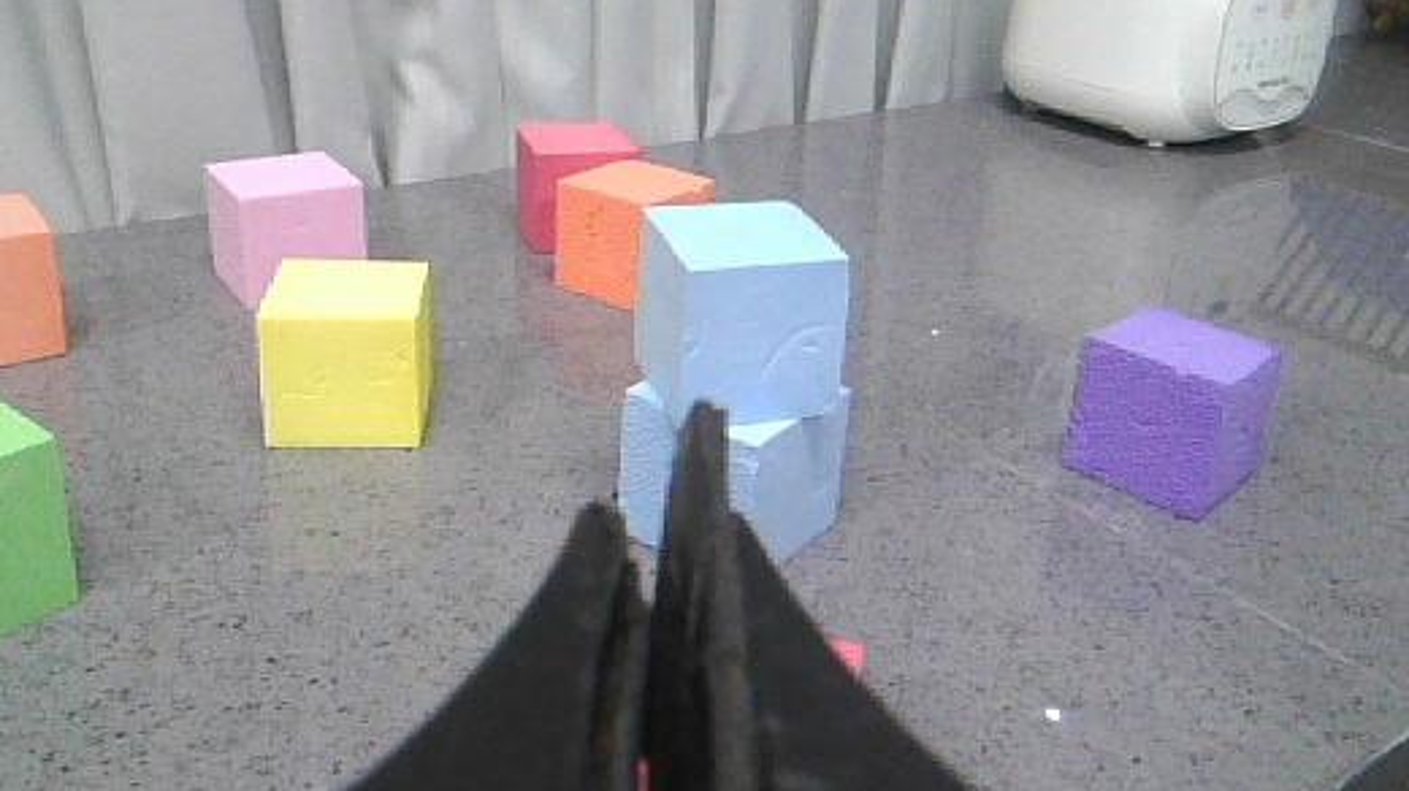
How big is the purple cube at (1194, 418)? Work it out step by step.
True size ~ 8.3 cm
Edge pixels: (1080, 379), (1264, 443)
Size in pixels = sqrt((1264 - 1080)**2 + (443 - 379)**2) = 195 px
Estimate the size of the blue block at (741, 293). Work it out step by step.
True size ~ 7.9 cm
Edge pixels: (741, 204), (741, 421)
Size in pixels = 421 - 204 = 217 px
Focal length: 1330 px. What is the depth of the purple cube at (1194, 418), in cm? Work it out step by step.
Depth = focal length * true size / size in pixels = 1330 * 8.3 / 195 = 56.6 cm
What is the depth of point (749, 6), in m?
0.980
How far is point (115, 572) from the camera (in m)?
0.460
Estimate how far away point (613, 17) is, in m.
0.919
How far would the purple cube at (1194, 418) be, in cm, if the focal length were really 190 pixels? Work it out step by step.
Depth = focal length * true size / size in pixels = 190 * 8.3 / 195 = 8.1 cm
